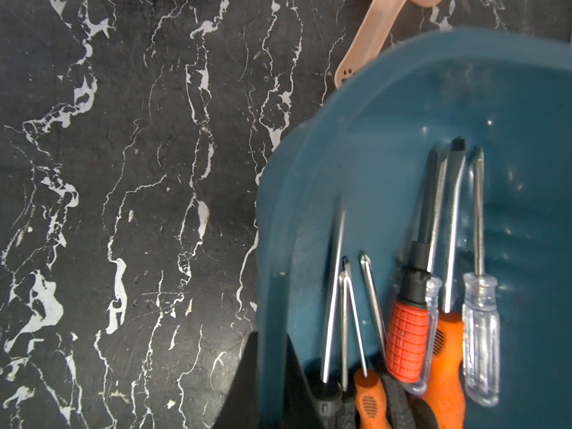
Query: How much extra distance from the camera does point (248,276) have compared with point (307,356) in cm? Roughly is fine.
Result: 4 centimetres
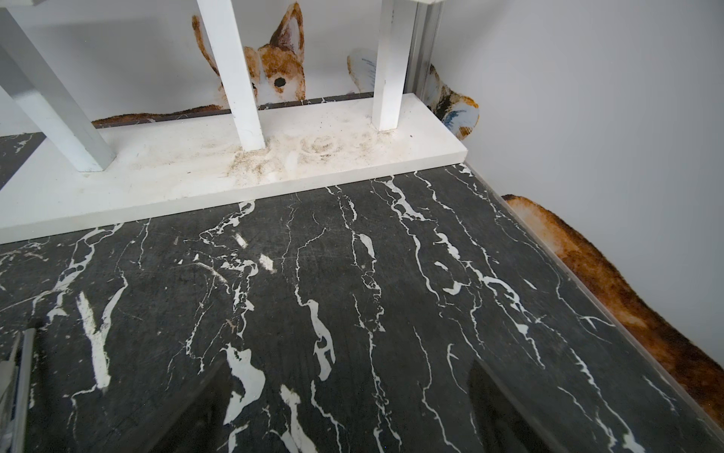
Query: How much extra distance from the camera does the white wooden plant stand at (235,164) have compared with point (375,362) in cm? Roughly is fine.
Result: 10 centimetres
